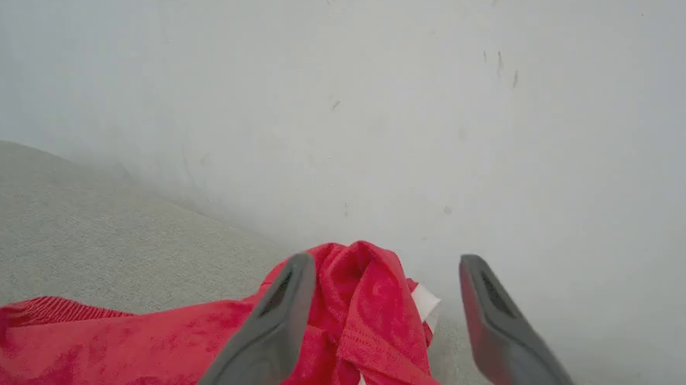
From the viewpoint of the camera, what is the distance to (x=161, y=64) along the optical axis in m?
0.572

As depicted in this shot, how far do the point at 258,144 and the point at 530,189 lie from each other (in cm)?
34.4

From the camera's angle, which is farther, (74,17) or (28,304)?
(74,17)

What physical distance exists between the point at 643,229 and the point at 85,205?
1.862 ft

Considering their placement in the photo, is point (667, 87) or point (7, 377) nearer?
point (7, 377)

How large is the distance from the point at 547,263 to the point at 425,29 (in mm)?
263

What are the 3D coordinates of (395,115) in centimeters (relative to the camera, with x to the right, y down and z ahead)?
(5.6, -8.1, 41.4)

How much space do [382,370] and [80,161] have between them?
794 mm

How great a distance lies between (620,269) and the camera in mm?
338

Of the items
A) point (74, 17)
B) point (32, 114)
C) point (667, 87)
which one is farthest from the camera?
point (32, 114)

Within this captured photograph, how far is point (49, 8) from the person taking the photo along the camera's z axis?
0.656m

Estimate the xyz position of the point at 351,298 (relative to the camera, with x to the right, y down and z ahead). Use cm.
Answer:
(0.5, 6.5, 23.2)

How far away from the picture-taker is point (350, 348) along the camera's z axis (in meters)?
0.206

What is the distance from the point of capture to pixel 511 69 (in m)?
0.340

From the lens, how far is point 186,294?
31.0 cm

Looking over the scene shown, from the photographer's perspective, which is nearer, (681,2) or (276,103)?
(681,2)

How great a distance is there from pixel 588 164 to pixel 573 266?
0.108 meters

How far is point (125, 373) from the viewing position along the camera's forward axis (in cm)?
19.7

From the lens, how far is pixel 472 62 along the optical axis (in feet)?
1.169

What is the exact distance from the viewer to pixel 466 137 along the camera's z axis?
38.1 cm

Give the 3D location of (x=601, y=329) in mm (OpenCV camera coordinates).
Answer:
(280, 146, 365)

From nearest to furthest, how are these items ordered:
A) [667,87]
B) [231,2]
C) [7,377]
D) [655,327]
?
[7,377]
[667,87]
[655,327]
[231,2]

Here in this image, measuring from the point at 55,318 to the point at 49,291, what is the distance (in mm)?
92
